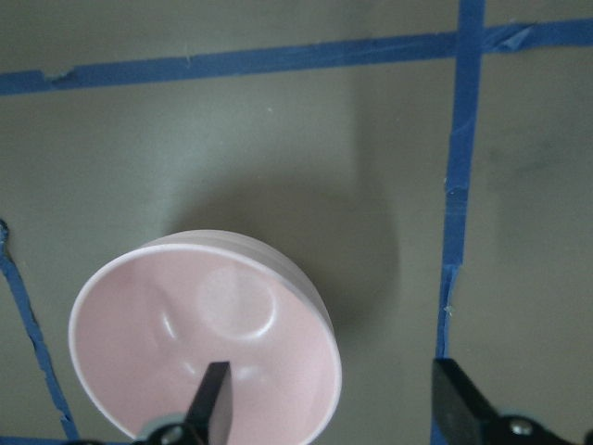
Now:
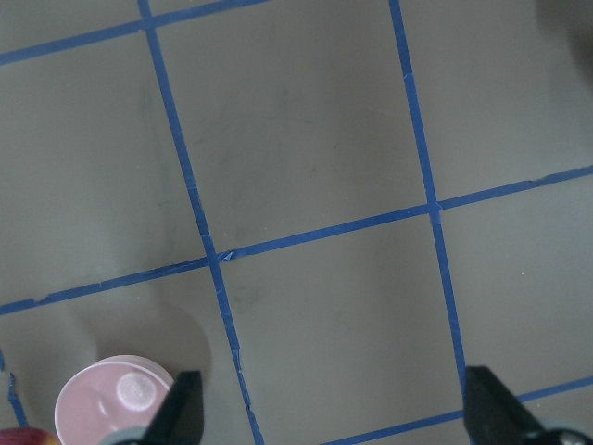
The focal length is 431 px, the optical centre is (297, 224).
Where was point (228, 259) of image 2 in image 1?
[513, 46]
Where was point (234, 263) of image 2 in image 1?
[524, 62]
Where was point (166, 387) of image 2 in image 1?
[298, 311]
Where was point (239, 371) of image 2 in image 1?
[445, 307]
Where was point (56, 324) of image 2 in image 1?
[89, 137]
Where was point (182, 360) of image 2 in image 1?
[337, 264]
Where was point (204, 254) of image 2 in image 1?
[453, 24]
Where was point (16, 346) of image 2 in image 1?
[9, 169]
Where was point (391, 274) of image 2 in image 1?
out of view
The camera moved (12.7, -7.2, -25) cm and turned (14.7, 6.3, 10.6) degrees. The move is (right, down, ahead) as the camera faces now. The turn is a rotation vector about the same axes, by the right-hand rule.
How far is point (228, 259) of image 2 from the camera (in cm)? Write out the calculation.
In image 1: (513, 46)
Lens distortion: small
With the camera's turn undone = (513, 46) rotated by (-14.7, -6.3, -10.6) degrees = (421, 142)
Parallax in x = 421 - 228 = 193 px
Pixels from centre = 421 - 297 = 124 px
Depth = (focal length × move right - pixels from centre × move ahead) / parallax = (431 × 12.7 - 124 × (-25)) / 193 = (5473.7 - (-3100)) / 193 = 8573.7 / 193 = 44.4 cm
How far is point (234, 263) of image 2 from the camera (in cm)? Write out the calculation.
In image 1: (524, 62)
Lens distortion: small
With the camera's turn undone = (524, 62) rotated by (-14.7, -6.3, -10.6) degrees = (434, 153)
Parallax in x = 434 - 234 = 200 px
Pixels from centre = 434 - 297 = 137 px
Depth = (focal length × move right - pixels from centre × move ahead) / parallax = (431 × 12.7 - 137 × (-25)) / 200 = (5473.7 - (-3425)) / 200 = 8898.7 / 200 = 44.5 cm
